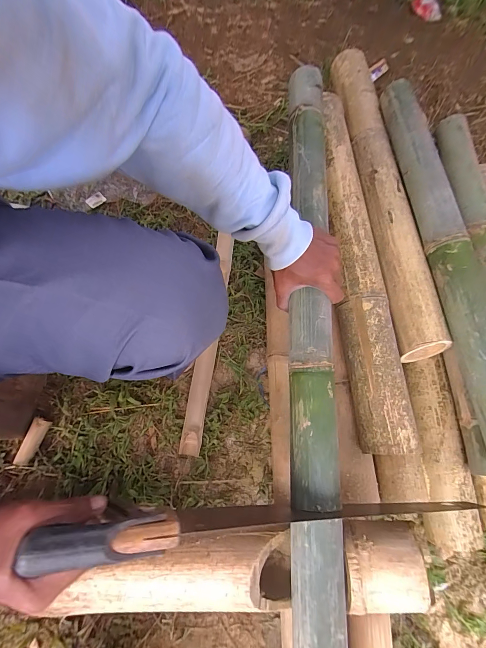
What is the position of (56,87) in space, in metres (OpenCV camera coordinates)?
(-0.122, -0.155, 0.199)

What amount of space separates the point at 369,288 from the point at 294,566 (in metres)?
0.385

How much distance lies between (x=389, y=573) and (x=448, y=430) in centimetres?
24.8

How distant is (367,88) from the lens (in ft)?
2.025

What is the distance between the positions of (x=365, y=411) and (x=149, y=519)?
316 millimetres

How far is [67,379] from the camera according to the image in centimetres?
58.4

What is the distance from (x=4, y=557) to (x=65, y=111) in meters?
0.339

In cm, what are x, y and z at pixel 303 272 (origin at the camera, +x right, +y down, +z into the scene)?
(7.9, -6.8, 40.1)

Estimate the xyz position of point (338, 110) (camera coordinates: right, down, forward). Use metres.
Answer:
(0.185, -0.412, 0.588)

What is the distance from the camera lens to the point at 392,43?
0.749 metres

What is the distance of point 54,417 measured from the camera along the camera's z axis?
22.49 inches

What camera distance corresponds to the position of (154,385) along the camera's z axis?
1.904 feet

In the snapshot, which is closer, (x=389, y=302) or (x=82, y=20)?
(x=82, y=20)

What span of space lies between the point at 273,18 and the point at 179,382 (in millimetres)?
1066

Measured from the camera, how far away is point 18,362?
0.292 m

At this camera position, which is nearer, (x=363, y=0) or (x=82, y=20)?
(x=82, y=20)

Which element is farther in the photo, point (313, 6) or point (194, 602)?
point (313, 6)

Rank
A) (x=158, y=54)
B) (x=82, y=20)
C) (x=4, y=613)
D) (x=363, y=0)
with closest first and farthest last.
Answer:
(x=82, y=20)
(x=158, y=54)
(x=4, y=613)
(x=363, y=0)

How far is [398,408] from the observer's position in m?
0.427

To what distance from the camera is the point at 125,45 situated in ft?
0.698

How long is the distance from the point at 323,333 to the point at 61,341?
0.299 metres

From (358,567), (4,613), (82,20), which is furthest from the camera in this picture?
(4,613)

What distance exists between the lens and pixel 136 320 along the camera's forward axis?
21.1 centimetres
